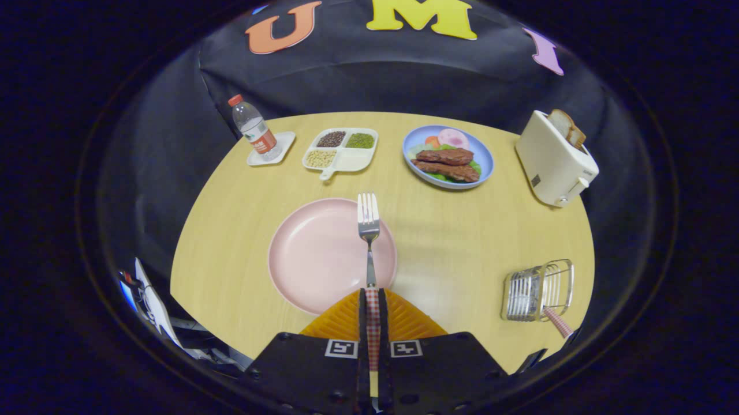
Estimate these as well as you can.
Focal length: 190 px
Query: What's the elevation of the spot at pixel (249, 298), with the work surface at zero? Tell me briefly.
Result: It's 0.0 in up.
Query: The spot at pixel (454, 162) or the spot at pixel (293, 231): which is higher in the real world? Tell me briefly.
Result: It's the spot at pixel (454, 162).
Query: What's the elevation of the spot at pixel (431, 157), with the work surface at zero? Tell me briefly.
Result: Its height is 1.5 in.
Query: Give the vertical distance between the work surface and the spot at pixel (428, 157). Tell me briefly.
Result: Its height is 1.4 in.
